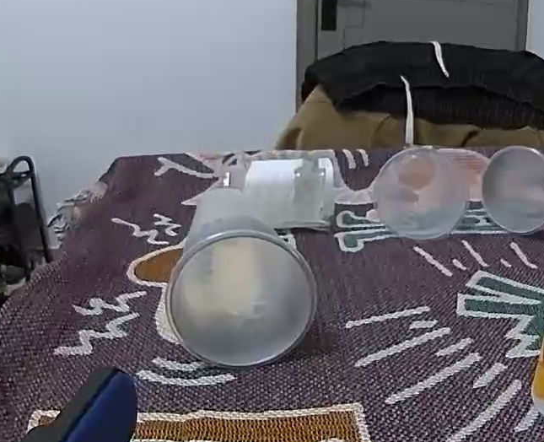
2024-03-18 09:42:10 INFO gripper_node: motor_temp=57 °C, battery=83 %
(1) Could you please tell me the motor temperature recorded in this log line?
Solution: 57 °C
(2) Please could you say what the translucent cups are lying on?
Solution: A dark purple patterned cloth
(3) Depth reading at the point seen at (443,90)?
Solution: 83.5 centimetres
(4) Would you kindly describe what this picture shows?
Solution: Several translucent cups and a clear container with a white label lie on their sides on a dark purple patterned cloth, with black and brown fabric, a pale wall and a grey door behind.
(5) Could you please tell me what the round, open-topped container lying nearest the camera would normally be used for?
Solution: Holding drinks
